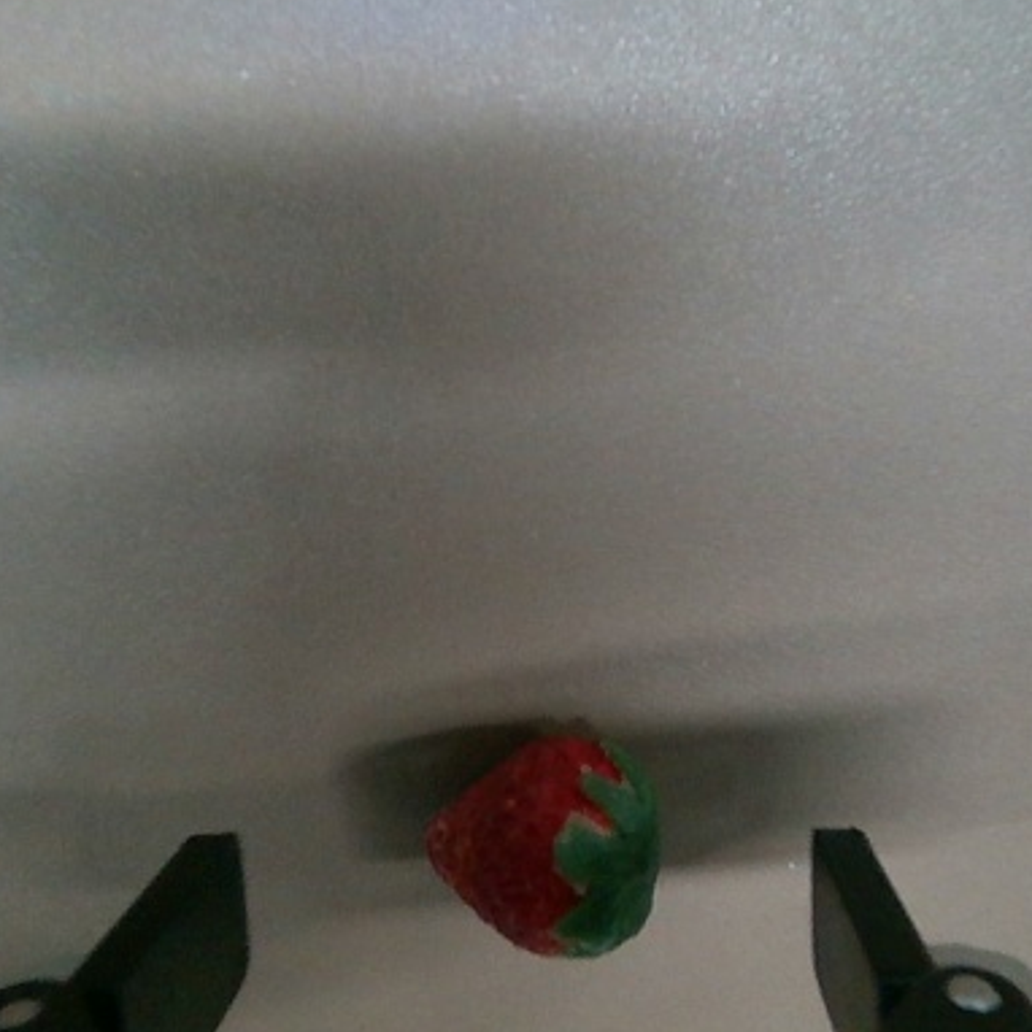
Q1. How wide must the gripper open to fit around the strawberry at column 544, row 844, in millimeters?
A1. 31 millimeters

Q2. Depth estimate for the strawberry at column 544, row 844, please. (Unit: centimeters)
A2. 14.7 centimeters

